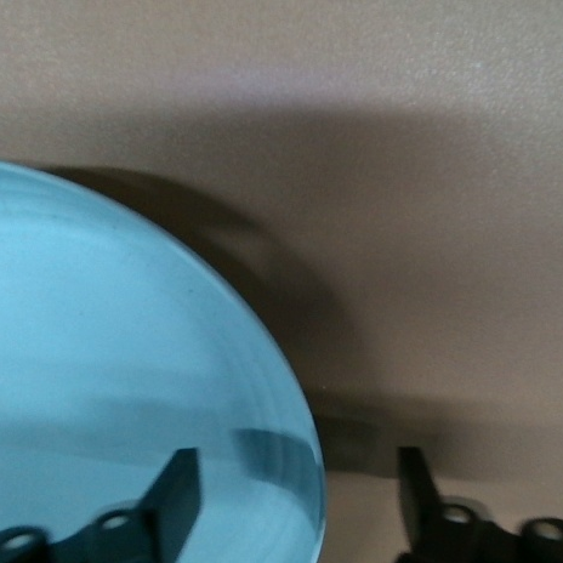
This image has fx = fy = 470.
* **claw tip to the blue plate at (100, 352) distance:** 8 cm
